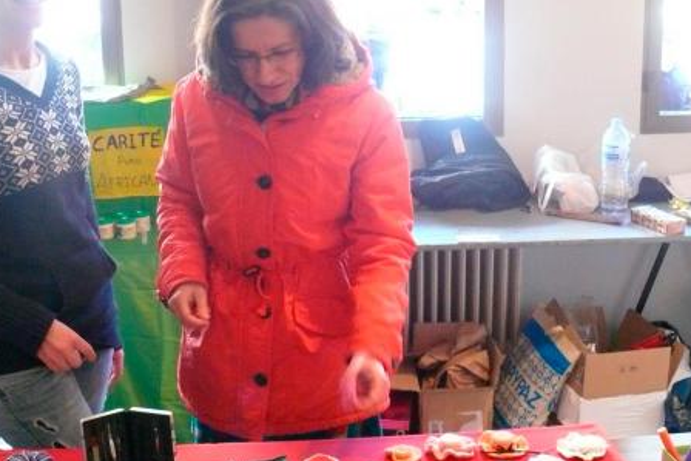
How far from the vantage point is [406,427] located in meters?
2.56

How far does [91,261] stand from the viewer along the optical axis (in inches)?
54.5

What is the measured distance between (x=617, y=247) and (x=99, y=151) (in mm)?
1871

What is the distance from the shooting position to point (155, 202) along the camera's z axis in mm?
2536

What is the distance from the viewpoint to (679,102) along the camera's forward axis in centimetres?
302

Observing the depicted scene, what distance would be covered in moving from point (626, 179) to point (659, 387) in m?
0.68

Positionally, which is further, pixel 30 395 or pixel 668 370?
pixel 668 370

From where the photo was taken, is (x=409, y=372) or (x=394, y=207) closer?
(x=394, y=207)

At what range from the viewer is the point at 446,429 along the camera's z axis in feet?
8.60

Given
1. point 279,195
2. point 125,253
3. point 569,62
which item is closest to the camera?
point 279,195

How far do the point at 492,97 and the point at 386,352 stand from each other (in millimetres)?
1907

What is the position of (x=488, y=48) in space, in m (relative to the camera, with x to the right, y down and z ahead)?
(0.49, -0.63, 2.89)

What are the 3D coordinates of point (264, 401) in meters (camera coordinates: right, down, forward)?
(-0.13, 0.26, 1.30)

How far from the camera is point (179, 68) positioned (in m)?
2.81

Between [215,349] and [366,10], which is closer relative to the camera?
[215,349]

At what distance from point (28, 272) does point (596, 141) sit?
2.19 m

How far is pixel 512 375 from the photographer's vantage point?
2.72 m

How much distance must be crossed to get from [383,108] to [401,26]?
1.74m

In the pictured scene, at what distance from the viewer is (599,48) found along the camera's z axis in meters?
2.91

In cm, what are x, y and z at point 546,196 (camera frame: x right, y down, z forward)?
(64, -11, 267)

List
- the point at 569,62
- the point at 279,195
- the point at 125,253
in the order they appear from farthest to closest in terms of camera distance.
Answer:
the point at 569,62
the point at 125,253
the point at 279,195

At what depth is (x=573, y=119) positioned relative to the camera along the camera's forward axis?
117 inches

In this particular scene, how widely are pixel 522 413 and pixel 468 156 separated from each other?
33.6 inches
